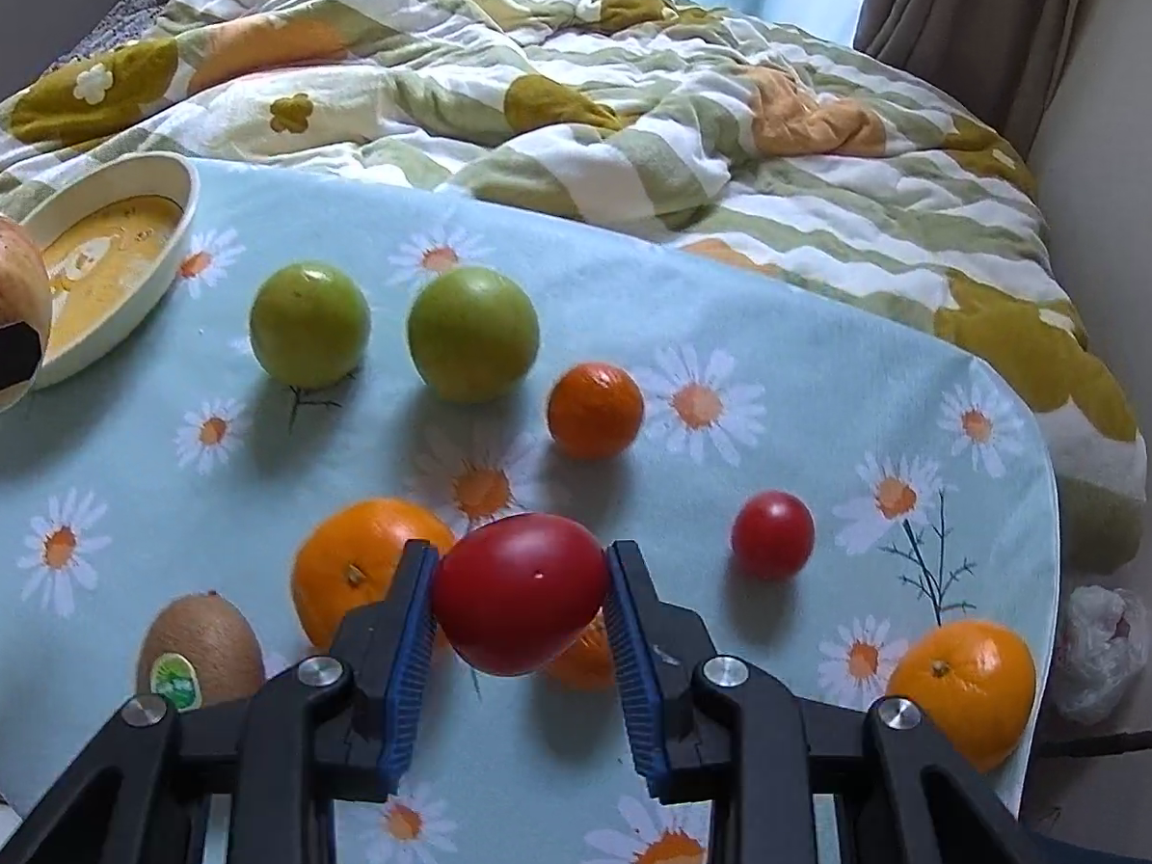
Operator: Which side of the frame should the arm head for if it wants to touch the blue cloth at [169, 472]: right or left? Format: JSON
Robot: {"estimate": "left"}
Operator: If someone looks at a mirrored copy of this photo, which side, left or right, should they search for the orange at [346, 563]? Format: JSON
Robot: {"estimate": "right"}
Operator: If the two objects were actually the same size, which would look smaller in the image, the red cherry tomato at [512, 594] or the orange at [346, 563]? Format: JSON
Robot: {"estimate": "the orange"}
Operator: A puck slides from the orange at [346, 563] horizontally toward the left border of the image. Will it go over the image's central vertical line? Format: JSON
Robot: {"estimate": "no"}
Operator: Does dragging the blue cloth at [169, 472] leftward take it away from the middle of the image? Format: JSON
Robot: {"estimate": "yes"}
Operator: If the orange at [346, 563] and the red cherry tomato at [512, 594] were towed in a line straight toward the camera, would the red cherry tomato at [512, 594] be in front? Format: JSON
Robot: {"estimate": "yes"}
